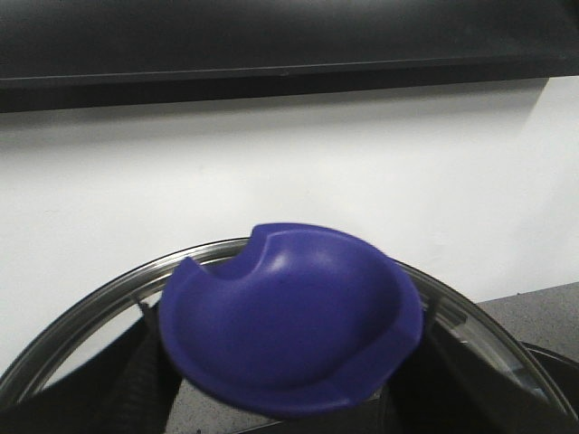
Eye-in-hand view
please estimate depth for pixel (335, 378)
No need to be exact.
~9 cm.
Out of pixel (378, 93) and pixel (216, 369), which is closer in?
Pixel (216, 369).
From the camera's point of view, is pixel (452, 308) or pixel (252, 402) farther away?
Pixel (452, 308).
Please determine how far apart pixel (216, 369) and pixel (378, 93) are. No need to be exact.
~37 cm.
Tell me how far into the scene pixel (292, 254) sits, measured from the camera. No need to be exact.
~12 cm.
